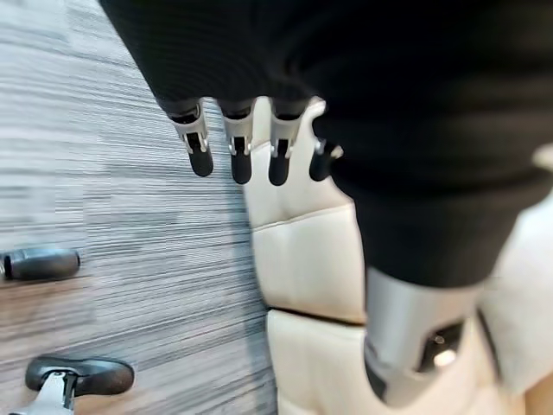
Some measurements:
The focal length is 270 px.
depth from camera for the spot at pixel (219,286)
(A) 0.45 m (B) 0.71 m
(B) 0.71 m
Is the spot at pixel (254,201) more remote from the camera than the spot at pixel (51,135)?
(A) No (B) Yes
(B) Yes
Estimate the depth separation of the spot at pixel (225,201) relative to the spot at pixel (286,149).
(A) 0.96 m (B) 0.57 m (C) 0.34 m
(B) 0.57 m
